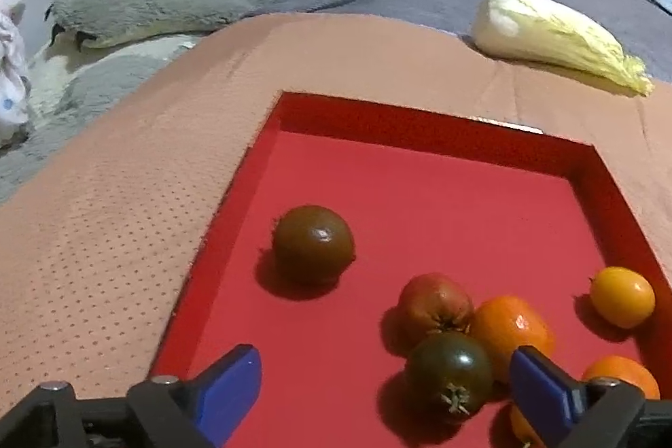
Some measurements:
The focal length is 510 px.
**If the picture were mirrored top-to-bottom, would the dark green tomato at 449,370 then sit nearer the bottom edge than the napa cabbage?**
no

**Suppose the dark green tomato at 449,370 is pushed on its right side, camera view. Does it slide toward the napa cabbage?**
no

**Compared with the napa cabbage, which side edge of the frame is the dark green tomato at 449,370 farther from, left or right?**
right

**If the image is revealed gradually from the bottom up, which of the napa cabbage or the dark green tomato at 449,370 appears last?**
the napa cabbage

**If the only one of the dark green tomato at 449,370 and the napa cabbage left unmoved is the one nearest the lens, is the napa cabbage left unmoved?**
no

